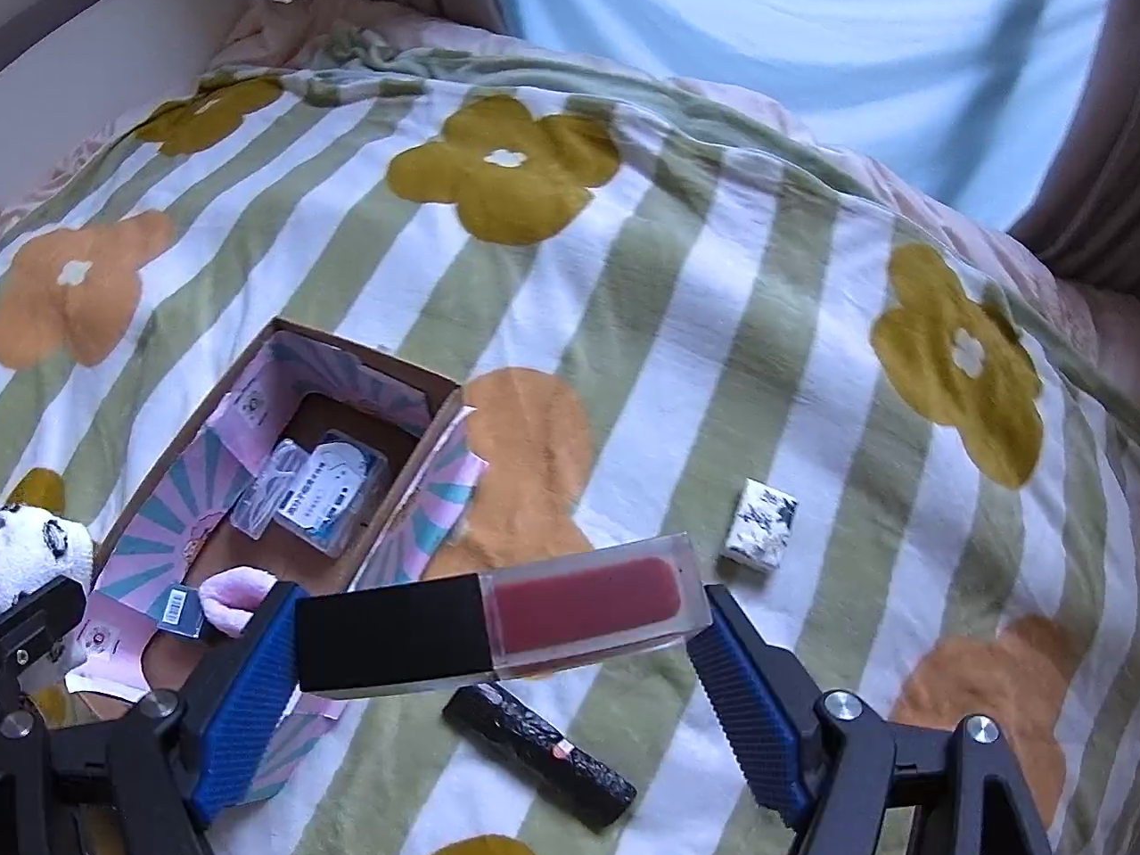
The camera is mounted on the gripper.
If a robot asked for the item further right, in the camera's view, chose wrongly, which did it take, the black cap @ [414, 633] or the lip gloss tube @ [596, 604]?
the black cap

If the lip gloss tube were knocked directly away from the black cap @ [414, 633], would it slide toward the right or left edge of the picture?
right

